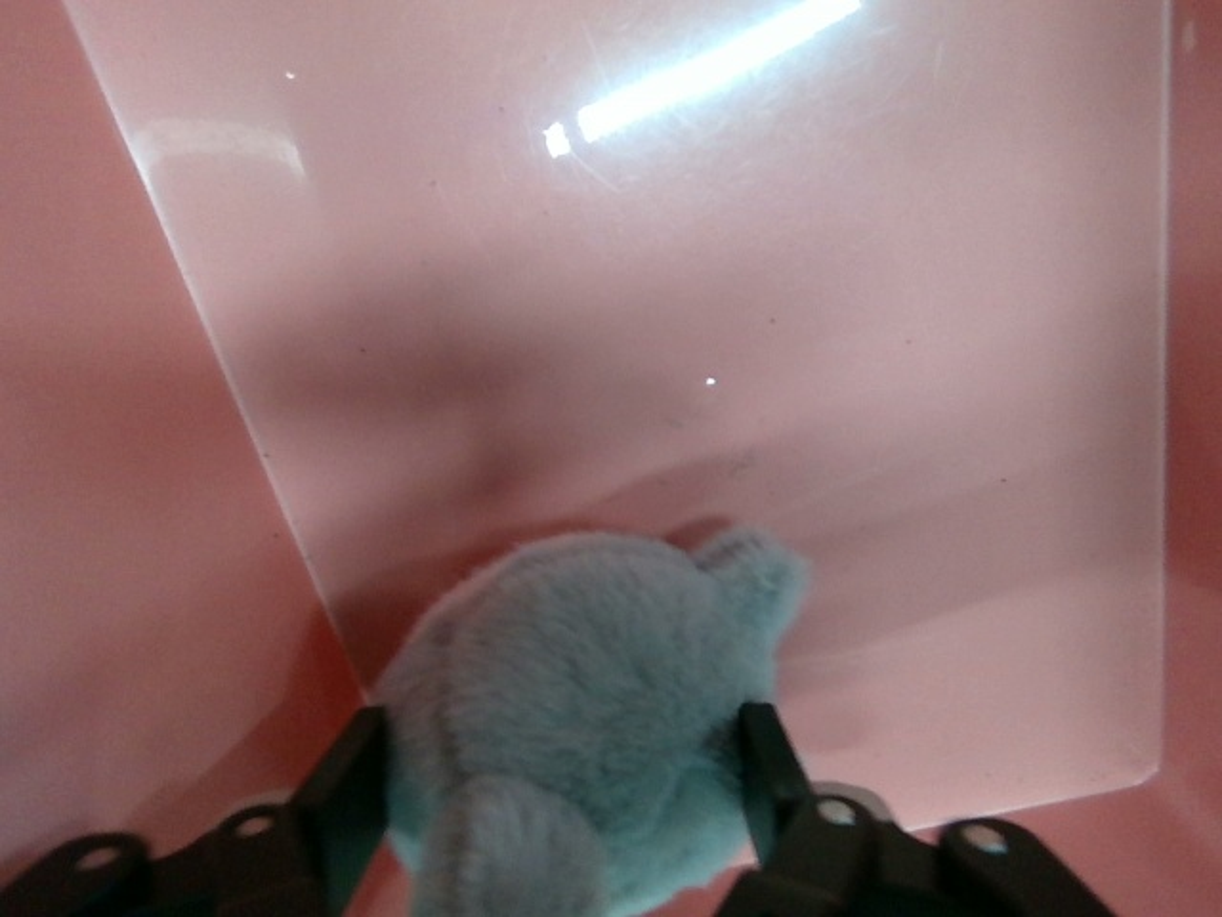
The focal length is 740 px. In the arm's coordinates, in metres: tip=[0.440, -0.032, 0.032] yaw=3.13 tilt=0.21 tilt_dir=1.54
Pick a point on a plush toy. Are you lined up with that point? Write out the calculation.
Plush toy: at (562, 698)
Going straight down, the gripper lands at: (574, 639)
Gap right in the picture: about 0.002 m
Gap up in the picture: about 0.026 m (as if seen from straight overhead; perspective puts the point's pixel below the landing spot)
Picture right, in the arm's axes = (cos(yaw), sin(yaw)) = (cos(3.13), sin(3.13)) = (-1.000, 0.012)
Picture up, in the arm's axes = (-sin(yaw), cos(yaw)) = (-0.012, -1.000)
Move = gap right * picture right + gap up * picture up = 0.002 * (-1.000, 0.012) + 0.026 * (-0.012, -1.000) = (-0.002, -0.026) m
New position = tip + move = (0.440, -0.032) + (-0.002, -0.026) = (0.438, -0.058) m
Distance to move = sqrt((-0.002)^2 + (-0.026)^2) = 0.026 m
Lined up (within 0.02 m)? 0.026 >= 0.02, so no
